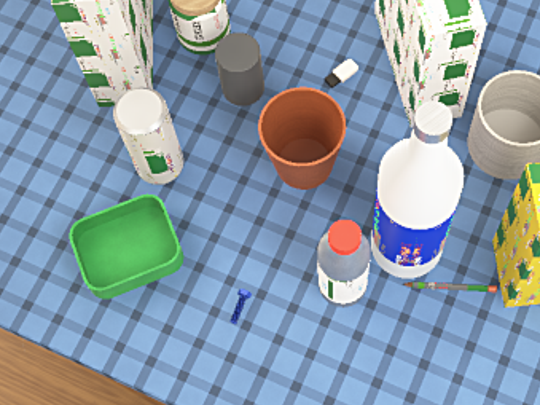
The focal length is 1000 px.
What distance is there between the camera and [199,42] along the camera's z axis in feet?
3.711

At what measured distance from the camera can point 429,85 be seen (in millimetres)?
1027

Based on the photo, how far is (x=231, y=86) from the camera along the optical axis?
3.599 ft

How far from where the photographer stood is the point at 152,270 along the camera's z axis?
103.9 centimetres

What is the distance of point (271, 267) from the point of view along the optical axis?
1065 mm

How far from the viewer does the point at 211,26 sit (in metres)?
1.106

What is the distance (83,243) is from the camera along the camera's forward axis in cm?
108.3

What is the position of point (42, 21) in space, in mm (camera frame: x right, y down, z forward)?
(-269, -214, 1193)

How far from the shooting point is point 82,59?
1046 mm

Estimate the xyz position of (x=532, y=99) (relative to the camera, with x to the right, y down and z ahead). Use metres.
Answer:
(0.285, -0.111, 1.074)

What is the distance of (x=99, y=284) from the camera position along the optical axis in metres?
1.065
